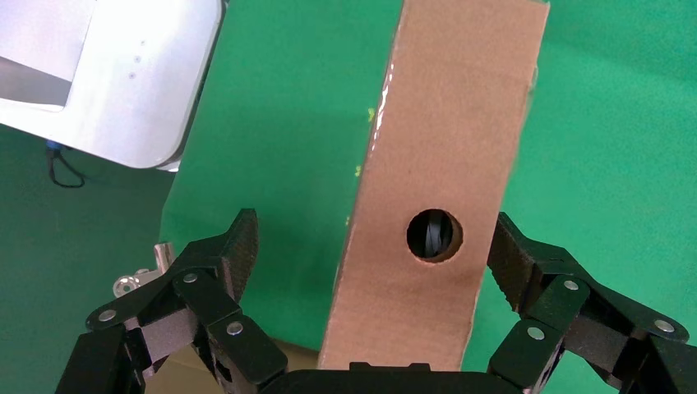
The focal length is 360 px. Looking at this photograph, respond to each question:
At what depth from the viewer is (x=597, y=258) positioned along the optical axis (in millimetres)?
323

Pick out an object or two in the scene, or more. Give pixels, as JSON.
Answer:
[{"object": "box", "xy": [444, 163]}]

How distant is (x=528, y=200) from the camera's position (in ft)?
1.081
